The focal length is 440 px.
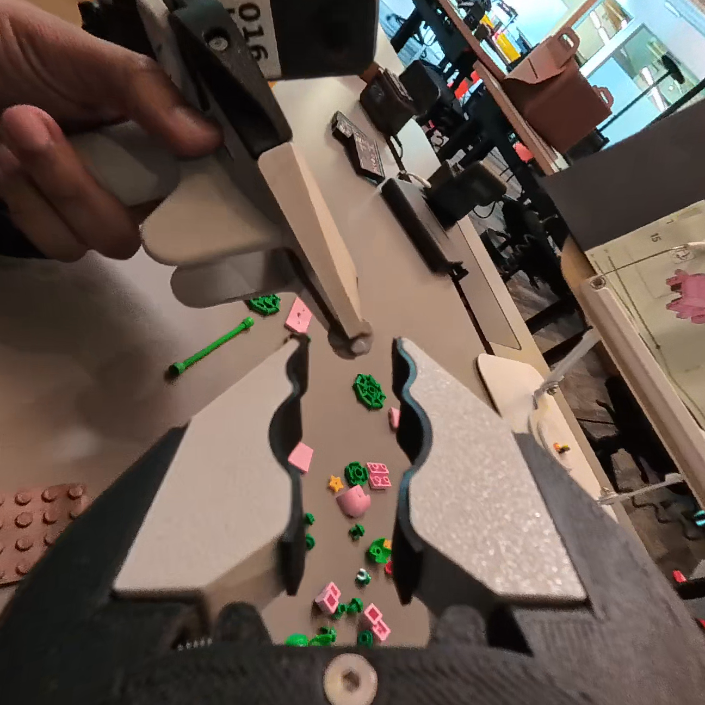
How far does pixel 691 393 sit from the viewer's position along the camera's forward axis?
33.6 centimetres

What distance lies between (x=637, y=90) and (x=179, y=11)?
666.0 centimetres

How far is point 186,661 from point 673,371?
40.7 centimetres

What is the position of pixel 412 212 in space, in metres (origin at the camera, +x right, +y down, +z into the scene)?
(0.072, -0.165, 0.538)

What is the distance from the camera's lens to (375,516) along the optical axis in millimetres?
265

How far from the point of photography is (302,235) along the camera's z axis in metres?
0.143

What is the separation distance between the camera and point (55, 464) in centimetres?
17.1

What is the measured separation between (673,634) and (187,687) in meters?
0.062

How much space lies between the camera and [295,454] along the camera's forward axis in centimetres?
24.7

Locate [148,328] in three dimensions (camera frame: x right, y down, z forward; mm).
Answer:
(-108, -12, 233)

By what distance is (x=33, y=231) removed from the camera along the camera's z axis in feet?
0.553

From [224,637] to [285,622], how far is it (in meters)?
0.165

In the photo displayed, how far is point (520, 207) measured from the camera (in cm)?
216.6

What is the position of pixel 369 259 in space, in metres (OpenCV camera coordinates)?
(0.017, -0.090, 0.445)

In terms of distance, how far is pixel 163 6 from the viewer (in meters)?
0.164

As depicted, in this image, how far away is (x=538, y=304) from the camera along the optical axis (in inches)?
131.25
